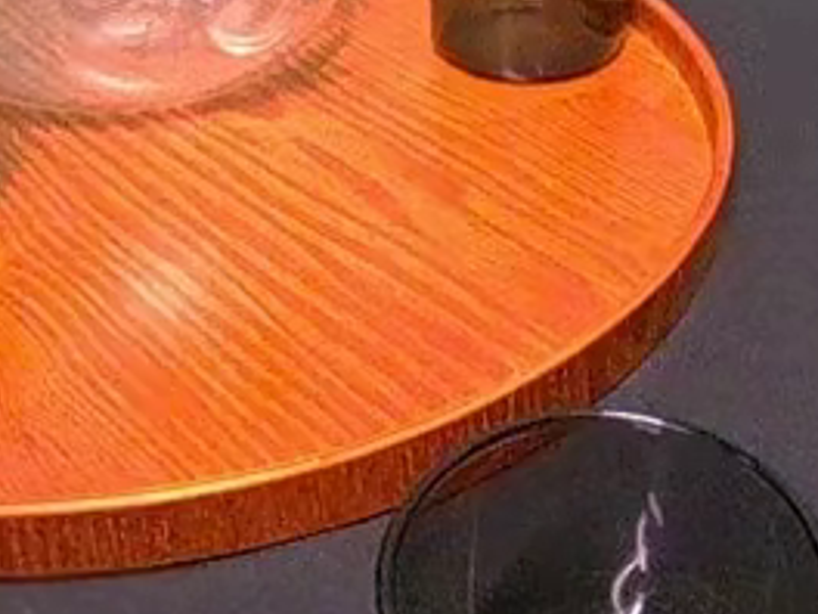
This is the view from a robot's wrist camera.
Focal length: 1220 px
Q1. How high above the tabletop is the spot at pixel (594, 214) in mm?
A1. ~0 mm

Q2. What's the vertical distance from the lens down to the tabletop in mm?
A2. ~193 mm

